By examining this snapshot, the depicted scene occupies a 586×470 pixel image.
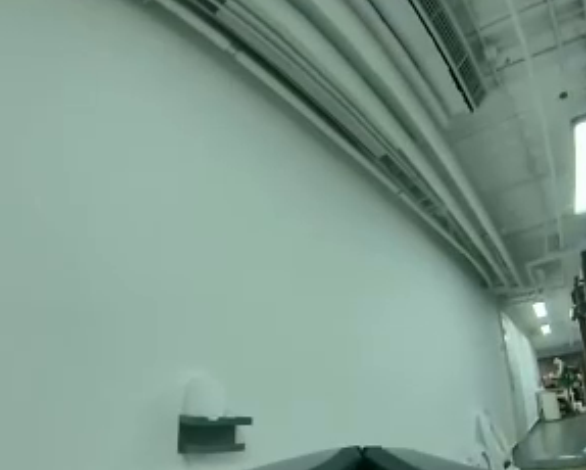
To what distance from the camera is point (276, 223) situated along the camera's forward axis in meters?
1.299

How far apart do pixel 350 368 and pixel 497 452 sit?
2.041 m

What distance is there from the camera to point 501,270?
327.4 centimetres

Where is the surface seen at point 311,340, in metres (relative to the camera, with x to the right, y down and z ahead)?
(0.065, 0.416, 1.178)

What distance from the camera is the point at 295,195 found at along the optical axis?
1.464m

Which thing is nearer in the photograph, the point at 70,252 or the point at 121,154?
the point at 70,252

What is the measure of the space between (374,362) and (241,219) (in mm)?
933

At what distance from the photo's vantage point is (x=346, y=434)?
1091 mm

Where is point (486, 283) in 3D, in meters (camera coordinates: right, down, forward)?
(2.636, 0.584, 3.649)

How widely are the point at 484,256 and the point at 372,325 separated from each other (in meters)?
2.216

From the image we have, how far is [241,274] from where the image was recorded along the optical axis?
1.082m

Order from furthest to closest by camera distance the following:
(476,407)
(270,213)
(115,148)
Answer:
1. (476,407)
2. (270,213)
3. (115,148)

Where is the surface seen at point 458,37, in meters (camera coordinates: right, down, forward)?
(0.803, -1.079, 1.391)

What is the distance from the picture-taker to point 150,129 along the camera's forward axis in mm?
1047

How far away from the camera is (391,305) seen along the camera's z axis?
1.720m

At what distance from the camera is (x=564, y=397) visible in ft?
12.306

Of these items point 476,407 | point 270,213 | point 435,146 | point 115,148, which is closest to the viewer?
point 115,148

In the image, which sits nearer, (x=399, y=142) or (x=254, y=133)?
(x=254, y=133)

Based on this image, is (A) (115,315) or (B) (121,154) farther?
(B) (121,154)

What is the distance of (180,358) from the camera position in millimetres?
815

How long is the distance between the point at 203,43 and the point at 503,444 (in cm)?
376.3

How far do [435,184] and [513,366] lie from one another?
11.884 feet

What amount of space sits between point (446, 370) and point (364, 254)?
119.4 cm
